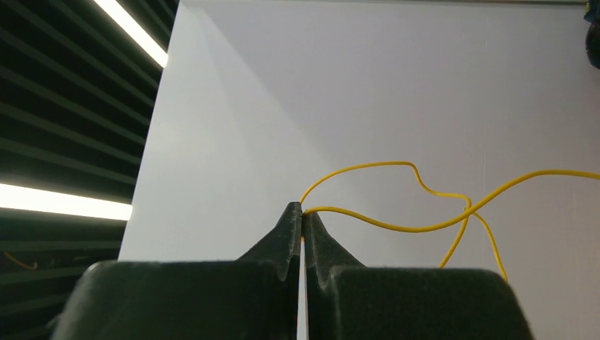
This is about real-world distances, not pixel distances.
I'd like to know the distance between point 463,66 and point 325,140.
Around 0.32 m.
I'd like to know the distance between point 540,106 and point 18,207.
Around 2.01 m.
I'd like to know the distance between point 66,103 and point 97,241.
Around 0.84 m.
Point 97,241 vs point 540,106: how much deeper into the scene is the first?
Approximately 1.32 m.
Where along the depth axis is point 66,103, counting from the camera?
The camera is 1.60 m from point 66,103.
